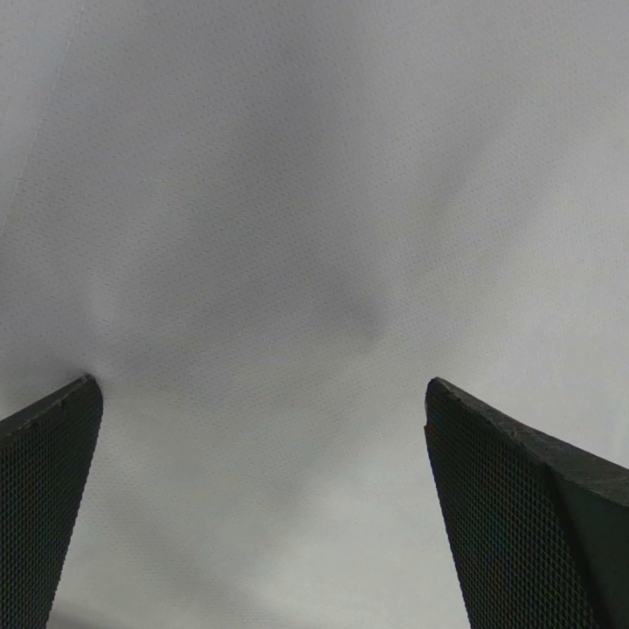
Camera distance of the cloth located at (276, 208)?
Answer:
14.5cm
Sideways move to line up with the cloth located at (276, 208), please.
Answer:
0.4cm right
